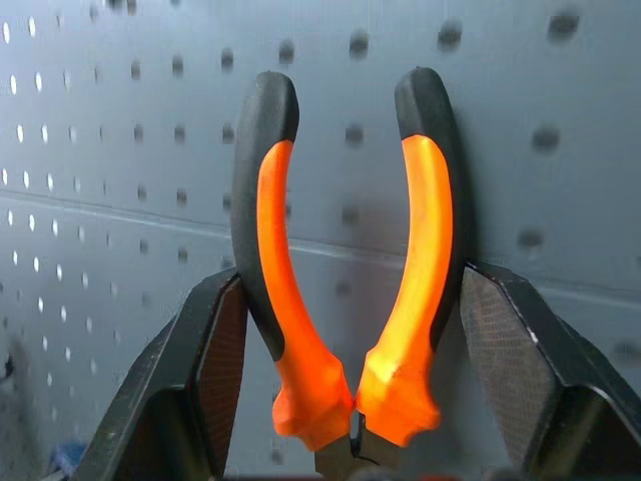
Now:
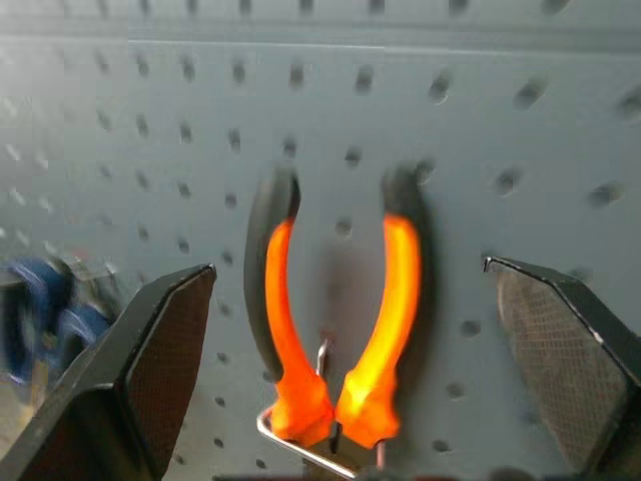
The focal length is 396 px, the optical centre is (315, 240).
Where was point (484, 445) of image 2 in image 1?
out of view
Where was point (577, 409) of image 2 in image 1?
on the gripper
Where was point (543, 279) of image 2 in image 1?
on the gripper
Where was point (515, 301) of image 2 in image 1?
on the gripper
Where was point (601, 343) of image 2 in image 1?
on the gripper
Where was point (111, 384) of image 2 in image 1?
on the gripper
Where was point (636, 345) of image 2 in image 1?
on the gripper
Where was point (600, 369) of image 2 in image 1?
on the gripper
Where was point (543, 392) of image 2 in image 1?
on the gripper
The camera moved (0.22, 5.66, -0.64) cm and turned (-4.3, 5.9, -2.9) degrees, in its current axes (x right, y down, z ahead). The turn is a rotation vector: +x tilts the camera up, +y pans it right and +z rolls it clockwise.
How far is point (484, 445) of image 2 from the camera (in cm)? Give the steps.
In image 1: out of view, so can't triangulate
Estimated depth ≈ 13.6 cm
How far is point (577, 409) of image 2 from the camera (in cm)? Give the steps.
In image 1: it moves with the camera, so can't triangulate
Estimated depth ≈ 7.0 cm
